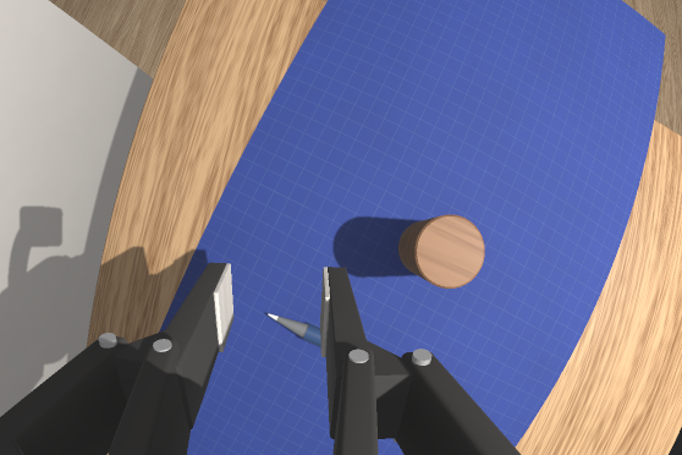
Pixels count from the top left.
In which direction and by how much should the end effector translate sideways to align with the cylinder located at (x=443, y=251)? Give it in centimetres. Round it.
Right by 8 cm
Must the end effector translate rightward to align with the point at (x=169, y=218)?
No
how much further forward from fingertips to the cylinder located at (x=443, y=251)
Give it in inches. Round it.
Approx. 2 in
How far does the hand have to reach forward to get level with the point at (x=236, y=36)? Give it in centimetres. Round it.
Approx. 21 cm
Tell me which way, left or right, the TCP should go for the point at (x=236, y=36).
Left
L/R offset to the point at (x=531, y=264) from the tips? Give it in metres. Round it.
Right by 0.18 m
